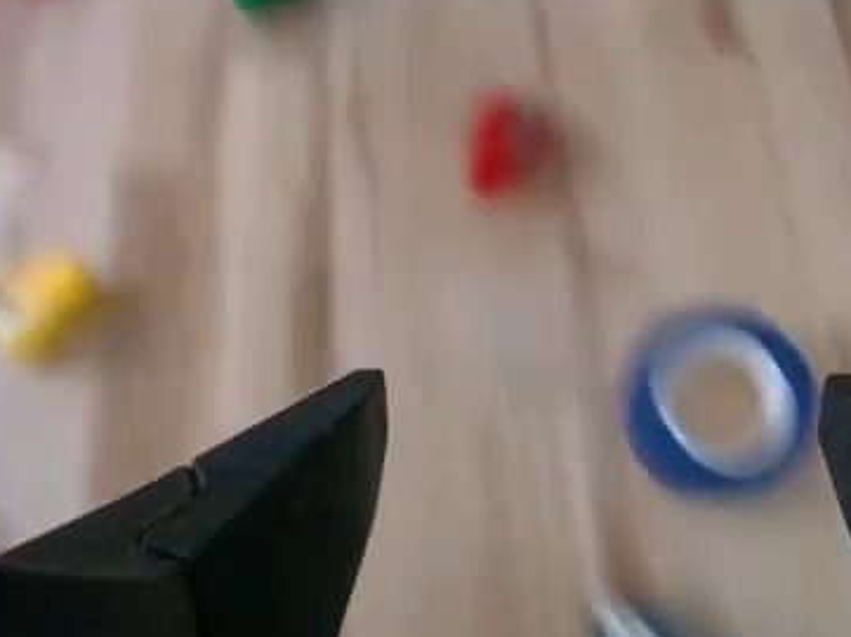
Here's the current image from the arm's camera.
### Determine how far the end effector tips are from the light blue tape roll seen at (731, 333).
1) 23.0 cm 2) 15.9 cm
2

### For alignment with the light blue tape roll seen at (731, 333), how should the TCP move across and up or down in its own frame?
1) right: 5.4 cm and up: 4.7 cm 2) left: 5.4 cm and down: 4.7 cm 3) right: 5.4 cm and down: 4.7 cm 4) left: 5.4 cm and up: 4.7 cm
3

